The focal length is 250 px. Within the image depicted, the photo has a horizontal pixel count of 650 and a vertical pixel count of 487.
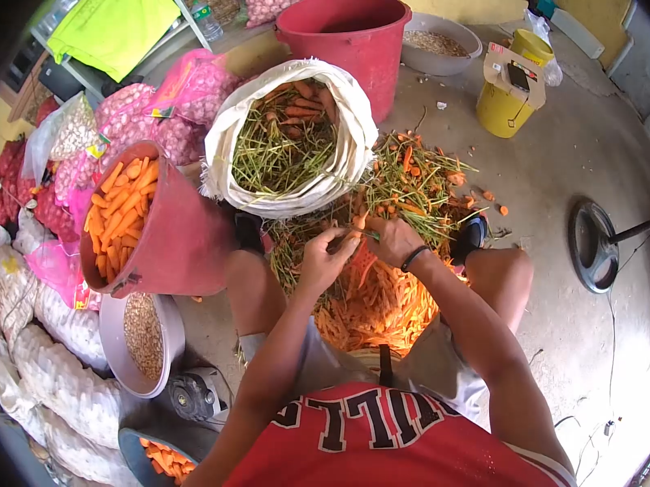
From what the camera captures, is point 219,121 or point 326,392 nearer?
point 326,392

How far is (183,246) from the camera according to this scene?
649 millimetres

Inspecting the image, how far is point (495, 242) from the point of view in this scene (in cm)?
85.5

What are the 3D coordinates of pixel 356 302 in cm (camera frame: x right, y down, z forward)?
(7.8, 14.9, 61.4)

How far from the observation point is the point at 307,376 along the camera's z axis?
0.410m

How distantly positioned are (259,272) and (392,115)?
0.995 meters

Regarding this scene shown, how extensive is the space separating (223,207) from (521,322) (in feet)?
4.287

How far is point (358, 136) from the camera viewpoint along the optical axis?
55.4 centimetres

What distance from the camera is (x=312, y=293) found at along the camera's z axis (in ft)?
1.371

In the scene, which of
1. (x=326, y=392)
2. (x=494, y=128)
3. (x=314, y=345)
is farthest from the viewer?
(x=494, y=128)

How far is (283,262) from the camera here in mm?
938

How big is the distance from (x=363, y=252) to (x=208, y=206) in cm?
56.7

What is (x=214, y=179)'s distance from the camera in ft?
2.401

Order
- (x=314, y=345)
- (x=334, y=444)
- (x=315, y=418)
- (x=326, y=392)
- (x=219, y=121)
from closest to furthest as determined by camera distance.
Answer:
(x=334, y=444)
(x=315, y=418)
(x=326, y=392)
(x=314, y=345)
(x=219, y=121)

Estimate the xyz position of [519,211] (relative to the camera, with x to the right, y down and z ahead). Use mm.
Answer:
(883, -157, 886)

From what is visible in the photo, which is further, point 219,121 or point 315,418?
point 219,121

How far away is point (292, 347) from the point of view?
0.397 meters

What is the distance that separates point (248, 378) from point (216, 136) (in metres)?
0.644

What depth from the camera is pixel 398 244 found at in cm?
40.8

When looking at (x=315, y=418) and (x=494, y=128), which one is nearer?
(x=315, y=418)

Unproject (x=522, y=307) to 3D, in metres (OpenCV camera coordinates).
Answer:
(0.354, 0.114, 0.338)

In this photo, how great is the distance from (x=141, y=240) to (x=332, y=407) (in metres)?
0.529

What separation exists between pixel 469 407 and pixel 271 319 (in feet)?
1.420
